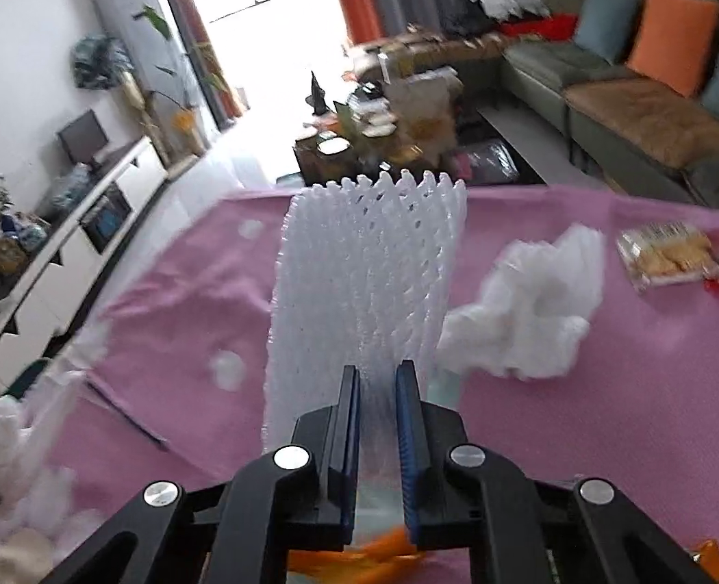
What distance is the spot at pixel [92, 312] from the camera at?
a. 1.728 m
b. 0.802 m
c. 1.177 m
a.
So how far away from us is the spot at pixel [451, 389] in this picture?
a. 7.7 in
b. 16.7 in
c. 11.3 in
a.
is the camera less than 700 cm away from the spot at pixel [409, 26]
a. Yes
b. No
a.
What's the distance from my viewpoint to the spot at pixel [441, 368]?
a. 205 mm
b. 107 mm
a.
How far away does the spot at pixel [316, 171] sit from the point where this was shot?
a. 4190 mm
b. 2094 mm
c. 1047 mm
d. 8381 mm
c.
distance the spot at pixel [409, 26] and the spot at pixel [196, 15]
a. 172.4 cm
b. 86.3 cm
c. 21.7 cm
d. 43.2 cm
a.
